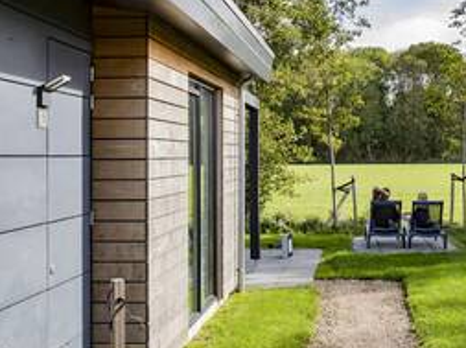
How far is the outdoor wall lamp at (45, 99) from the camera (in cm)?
430.1
